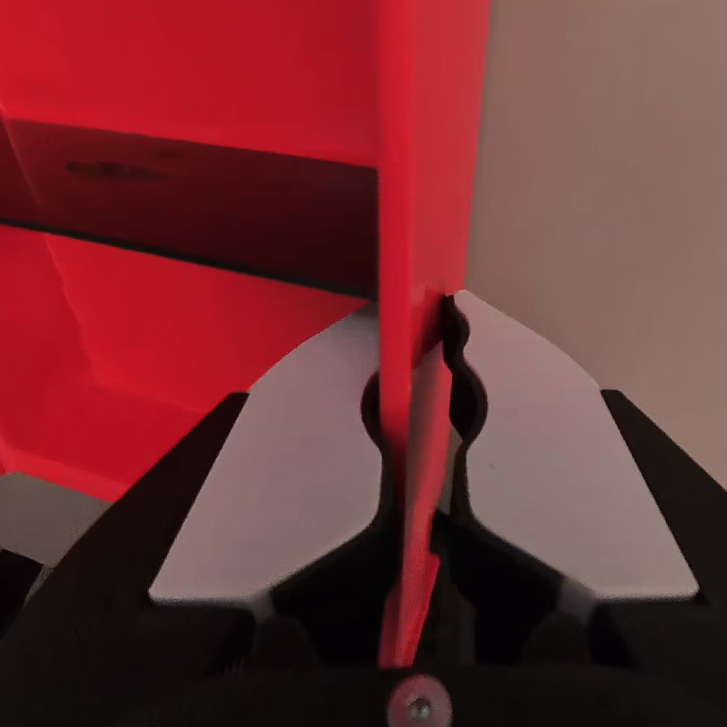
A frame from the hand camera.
<question>Depth of point 525,124 minus depth of point 263,638 (centimetres)? Number only.</question>
<answer>8.3</answer>
<question>how far is the dark divider at 117,193 from point 525,124 in real life
Give it in centimetres. Number only.</question>
<answer>11.2</answer>
<question>Estimate how far from the lens point 15,46 is. Give it in centimetres. Number only.</question>
<answer>19.3</answer>
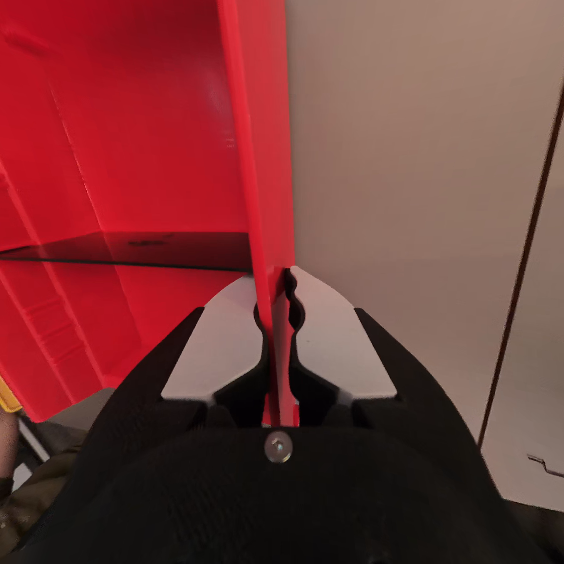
<question>how far is the dark divider at 137,248 from the red bin at 259,152 in real life
Give it in centimetres. Number only.</question>
<answer>10.9</answer>
<question>Estimate how far from the lens the dark divider at 137,248 is. Give it in centimetres. Number only.</question>
<answer>14.8</answer>
